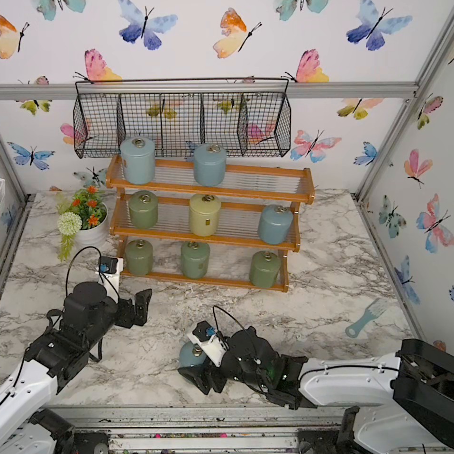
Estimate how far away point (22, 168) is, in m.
1.18
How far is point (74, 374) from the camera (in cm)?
58.5
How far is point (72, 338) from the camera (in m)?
0.61
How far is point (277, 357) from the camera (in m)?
0.67
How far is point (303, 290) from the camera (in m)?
1.01
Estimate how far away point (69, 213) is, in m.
0.97
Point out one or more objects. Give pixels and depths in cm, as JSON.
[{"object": "yellow canister", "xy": [204, 208], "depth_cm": 88.1}, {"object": "wooden three-tier shelf", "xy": [240, 231], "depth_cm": 96.9}, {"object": "white pot with flowers", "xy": [85, 225], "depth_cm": 101.1}]
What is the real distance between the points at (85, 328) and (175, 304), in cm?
40.2
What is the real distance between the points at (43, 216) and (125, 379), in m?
0.61
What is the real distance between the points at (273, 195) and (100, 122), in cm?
52.3
